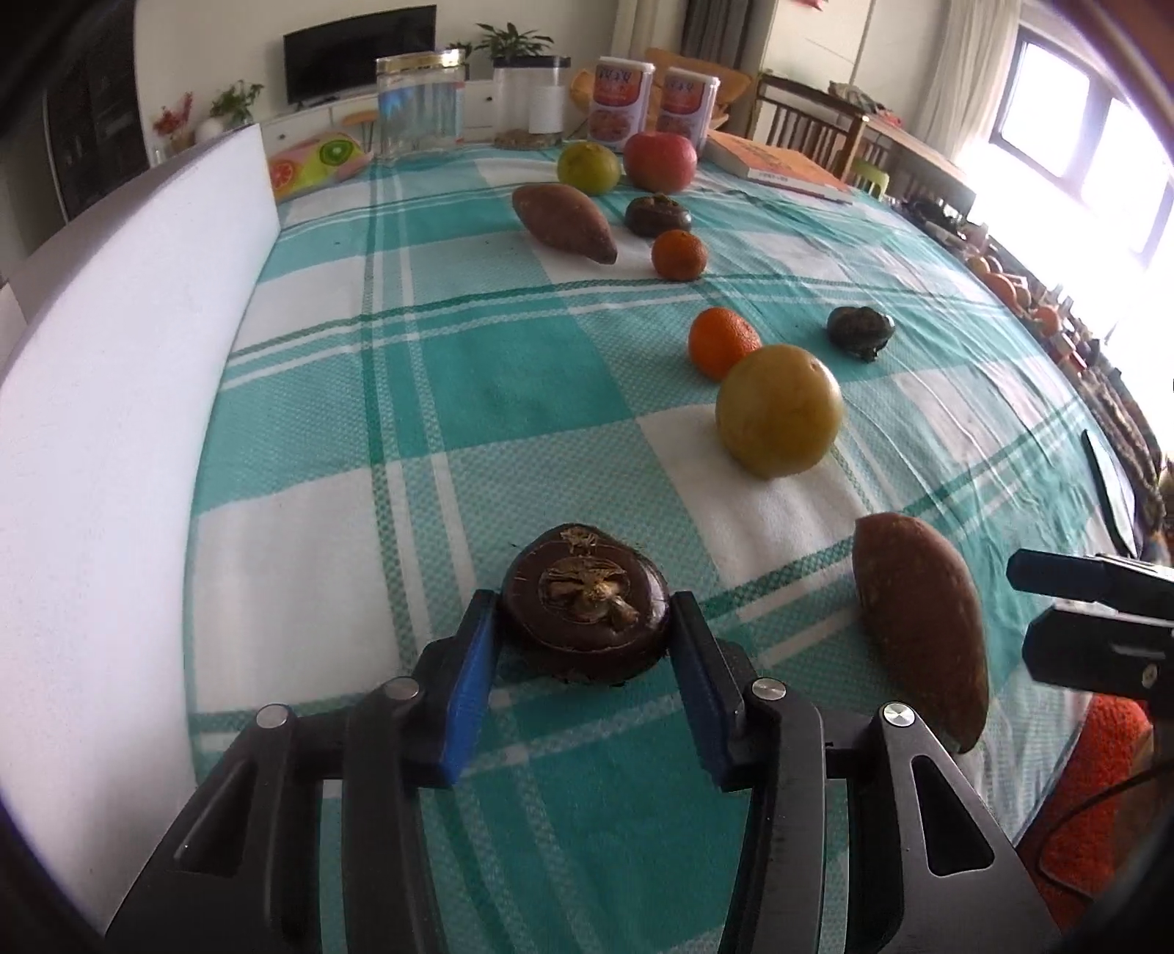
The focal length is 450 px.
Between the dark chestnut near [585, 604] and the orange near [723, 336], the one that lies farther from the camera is the orange.
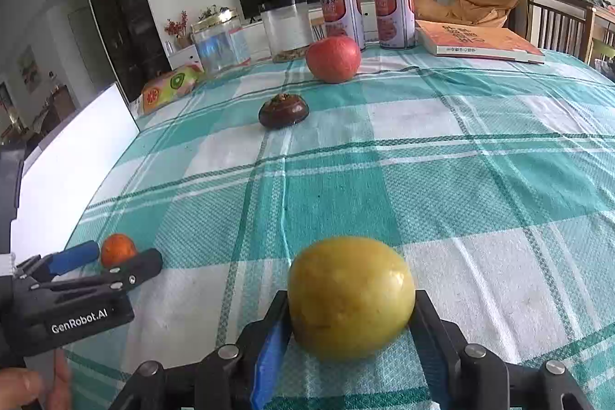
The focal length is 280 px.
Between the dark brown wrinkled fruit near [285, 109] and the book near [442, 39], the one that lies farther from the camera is the book.
